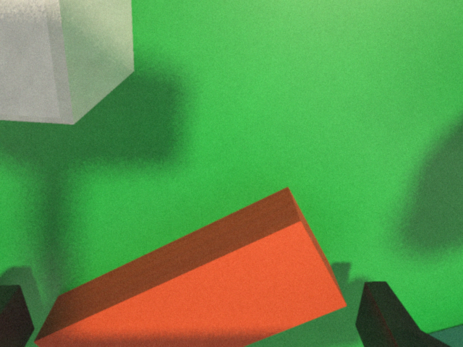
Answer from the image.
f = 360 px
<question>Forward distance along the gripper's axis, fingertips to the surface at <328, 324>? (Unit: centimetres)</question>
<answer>1.7 centimetres.</answer>
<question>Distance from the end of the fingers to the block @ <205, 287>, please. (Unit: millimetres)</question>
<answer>13 millimetres.</answer>
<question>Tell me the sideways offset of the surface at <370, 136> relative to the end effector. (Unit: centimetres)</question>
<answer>Right by 5.5 centimetres.</answer>
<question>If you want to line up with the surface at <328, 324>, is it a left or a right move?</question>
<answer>Right.</answer>
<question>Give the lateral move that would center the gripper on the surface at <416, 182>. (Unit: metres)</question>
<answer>Right by 0.074 metres.</answer>
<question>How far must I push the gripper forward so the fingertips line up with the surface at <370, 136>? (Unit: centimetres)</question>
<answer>1.7 centimetres.</answer>
